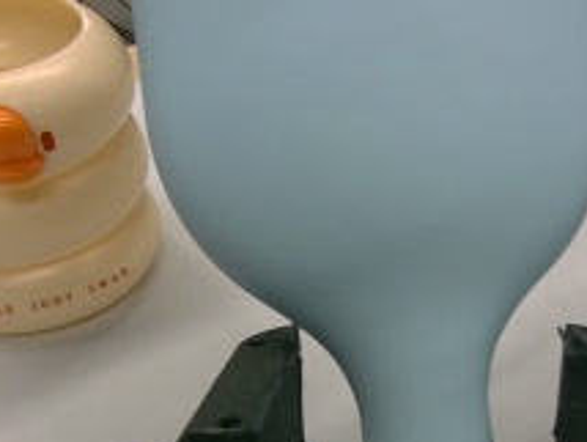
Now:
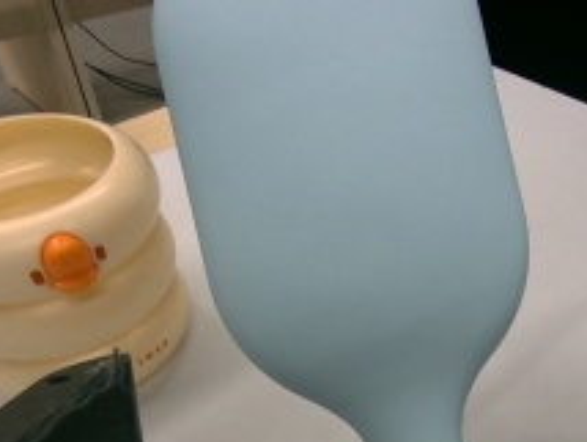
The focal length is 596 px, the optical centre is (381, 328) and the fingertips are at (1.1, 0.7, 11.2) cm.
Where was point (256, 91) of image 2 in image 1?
out of view
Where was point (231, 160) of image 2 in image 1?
out of view
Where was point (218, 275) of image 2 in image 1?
[165, 130]
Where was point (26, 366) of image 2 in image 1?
out of view
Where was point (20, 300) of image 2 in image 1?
out of view
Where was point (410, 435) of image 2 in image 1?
[415, 376]
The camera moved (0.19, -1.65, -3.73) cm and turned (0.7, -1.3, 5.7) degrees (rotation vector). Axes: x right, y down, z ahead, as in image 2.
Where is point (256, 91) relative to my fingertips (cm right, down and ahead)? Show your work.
Same point in image 1: out of view, so can't triangulate
Estimated depth ≈ 11.7 cm
Right of the camera = (x - centre x) * depth / focal length = (256 - 381) * 11.7 / 596 = -2.5 cm
Down from the camera = (y - centre y) * depth / focal length = (91 - 328) * 11.7 / 596 = -4.7 cm
Offset = (right, down, depth) - fingertips = (-2.5, -4.7, 11.7) - (1.1, 0.7, 11.2) = (-3.6, -5.4, 0.5) cm
Would closing now pinch that exact spot? no
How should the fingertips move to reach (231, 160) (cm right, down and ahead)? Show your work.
Same point in image 1: out of view, so can't triangulate
Estimated depth ≈ 11.9 cm
Right of the camera = (x - centre x) * depth / focal length = (231 - 381) * 11.9 / 596 = -3.0 cm
Down from the camera = (y - centre y) * depth / focal length = (160 - 328) * 11.9 / 596 = -3.4 cm
Offset = (right, down, depth) - fingertips = (-3.0, -3.4, 11.9) - (1.1, 0.7, 11.2) = (-4.1, -4.1, 0.7) cm
Would closing now pinch that exact spot? no
